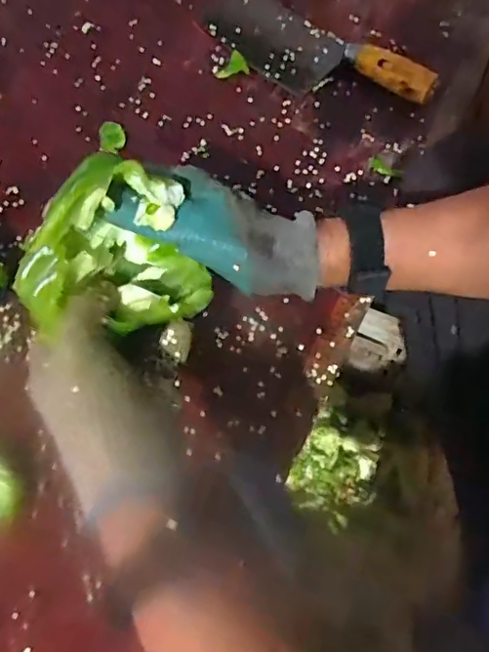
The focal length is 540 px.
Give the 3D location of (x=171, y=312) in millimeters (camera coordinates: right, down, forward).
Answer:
(-44, -8, 333)

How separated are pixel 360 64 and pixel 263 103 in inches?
4.07

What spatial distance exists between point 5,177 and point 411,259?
408 mm

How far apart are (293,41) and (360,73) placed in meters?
0.083

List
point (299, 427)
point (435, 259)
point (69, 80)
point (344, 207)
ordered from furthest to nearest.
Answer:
point (69, 80) > point (344, 207) > point (299, 427) > point (435, 259)

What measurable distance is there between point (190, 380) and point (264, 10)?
1.337 ft

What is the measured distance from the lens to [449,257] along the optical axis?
32.7 centimetres

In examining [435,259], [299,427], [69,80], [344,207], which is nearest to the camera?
[435,259]

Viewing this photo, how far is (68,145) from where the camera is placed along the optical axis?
54.4 centimetres

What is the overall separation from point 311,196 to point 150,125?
17.9 cm

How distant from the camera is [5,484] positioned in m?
0.411

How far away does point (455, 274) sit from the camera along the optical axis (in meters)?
0.334

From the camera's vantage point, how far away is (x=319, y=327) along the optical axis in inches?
18.41

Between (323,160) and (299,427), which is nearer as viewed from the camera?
(299,427)

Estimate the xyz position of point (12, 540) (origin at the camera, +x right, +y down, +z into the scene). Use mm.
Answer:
(-178, 164, 419)

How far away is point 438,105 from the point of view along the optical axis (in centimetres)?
54.2

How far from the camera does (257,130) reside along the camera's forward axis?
0.539 metres

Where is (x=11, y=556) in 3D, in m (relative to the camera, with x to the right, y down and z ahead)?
(-0.177, 0.176, 0.417)

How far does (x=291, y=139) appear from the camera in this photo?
0.533 m

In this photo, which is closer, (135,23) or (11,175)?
(11,175)

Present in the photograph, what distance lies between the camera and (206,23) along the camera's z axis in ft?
1.928

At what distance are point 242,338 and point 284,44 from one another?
318 mm
